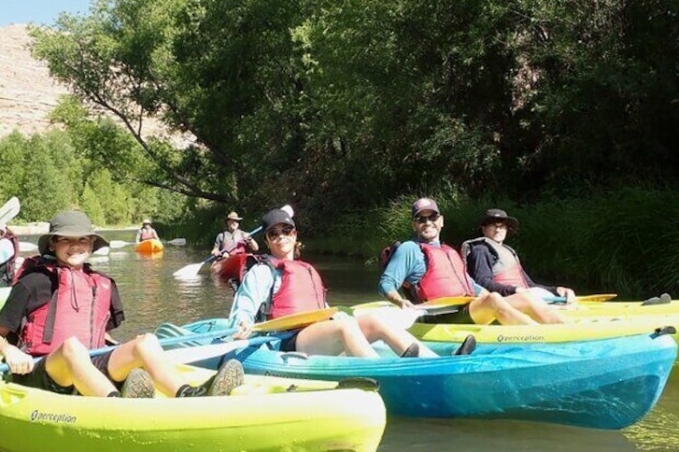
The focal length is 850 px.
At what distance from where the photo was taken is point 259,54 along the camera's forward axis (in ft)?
73.8

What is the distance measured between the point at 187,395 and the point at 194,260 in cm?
1614

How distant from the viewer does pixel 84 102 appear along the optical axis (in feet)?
91.7

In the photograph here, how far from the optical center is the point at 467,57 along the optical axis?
515 inches

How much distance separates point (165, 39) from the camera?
81.3 ft

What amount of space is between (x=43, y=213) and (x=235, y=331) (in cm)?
5065

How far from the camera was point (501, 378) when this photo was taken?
4.24 metres

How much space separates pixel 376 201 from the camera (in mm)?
17986

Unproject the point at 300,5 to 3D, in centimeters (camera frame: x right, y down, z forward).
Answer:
(-99, -554, 2142)

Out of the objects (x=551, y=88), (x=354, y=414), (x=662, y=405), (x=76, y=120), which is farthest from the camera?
(x=76, y=120)

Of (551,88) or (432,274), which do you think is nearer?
(432,274)

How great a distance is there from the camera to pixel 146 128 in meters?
31.7

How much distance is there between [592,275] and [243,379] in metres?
7.25

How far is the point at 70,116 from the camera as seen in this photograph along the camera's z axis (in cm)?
2868

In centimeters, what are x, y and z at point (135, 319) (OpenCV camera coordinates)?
(-225, 104, 940)

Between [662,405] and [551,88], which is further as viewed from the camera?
[551,88]

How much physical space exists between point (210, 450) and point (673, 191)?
7.67 meters

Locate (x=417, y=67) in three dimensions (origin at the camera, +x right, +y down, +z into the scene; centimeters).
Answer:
(131, -267, 1445)

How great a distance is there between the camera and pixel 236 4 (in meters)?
22.1

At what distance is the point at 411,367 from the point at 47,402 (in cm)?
178

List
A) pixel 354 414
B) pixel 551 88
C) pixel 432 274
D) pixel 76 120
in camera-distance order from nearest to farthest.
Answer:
pixel 354 414, pixel 432 274, pixel 551 88, pixel 76 120

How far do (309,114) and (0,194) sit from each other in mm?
35673
